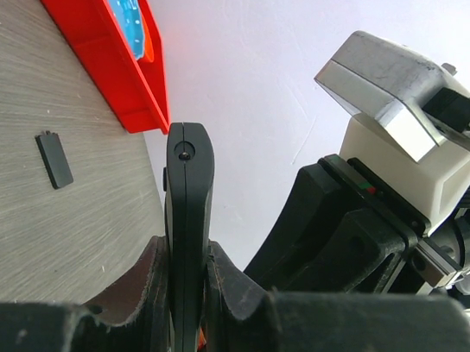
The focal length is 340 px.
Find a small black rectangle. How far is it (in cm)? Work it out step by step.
Pixel: (48, 141)
Edges: (45, 132), (63, 185)
Span in the image = sqrt((63 - 45)^2 + (185 - 132)^2) = 56 px
True span ≈ 5.7 cm
Distance from the camera = focal length * true span / span in the image = 340 * 5.7 / 56 = 34.6 cm
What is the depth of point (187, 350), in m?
0.132
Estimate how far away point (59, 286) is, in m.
0.321
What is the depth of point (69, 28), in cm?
43.1
